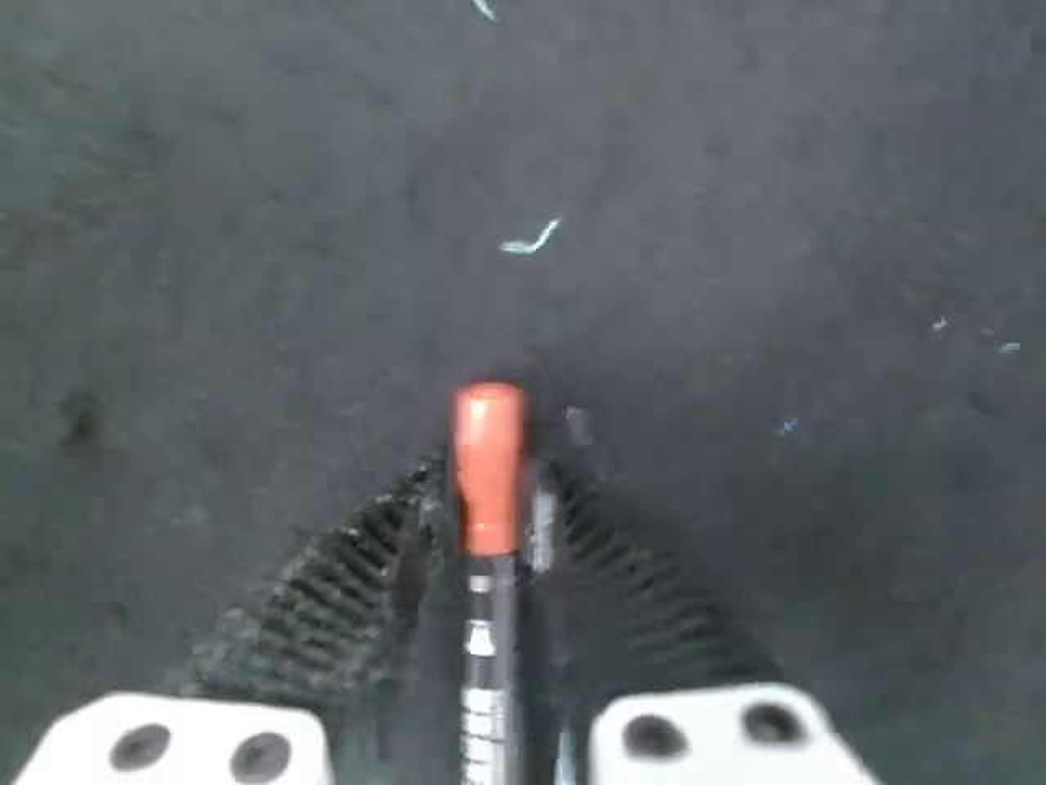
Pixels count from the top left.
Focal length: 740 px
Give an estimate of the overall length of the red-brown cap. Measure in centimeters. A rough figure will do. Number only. 3
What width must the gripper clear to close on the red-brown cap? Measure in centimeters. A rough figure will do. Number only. 1
